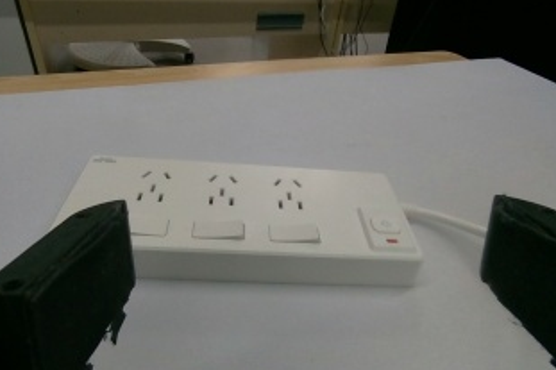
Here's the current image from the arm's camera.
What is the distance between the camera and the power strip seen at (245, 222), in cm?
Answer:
Its depth is about 23.4 centimeters.
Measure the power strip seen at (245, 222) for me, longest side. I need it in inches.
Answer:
About 8.3 inches.
